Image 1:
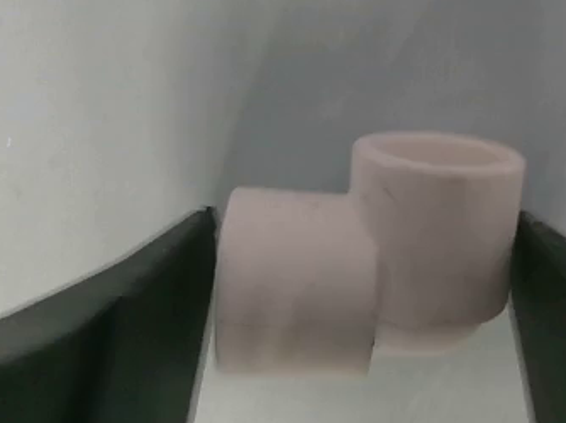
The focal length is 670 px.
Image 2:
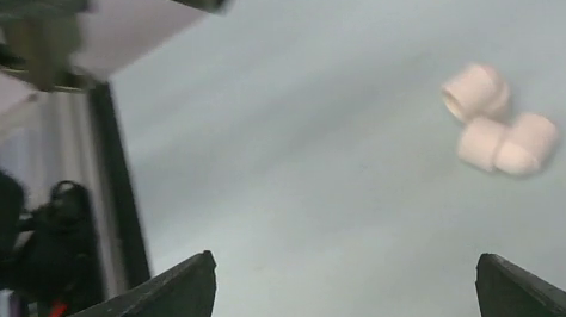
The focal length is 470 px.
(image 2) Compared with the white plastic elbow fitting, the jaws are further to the left in the image.
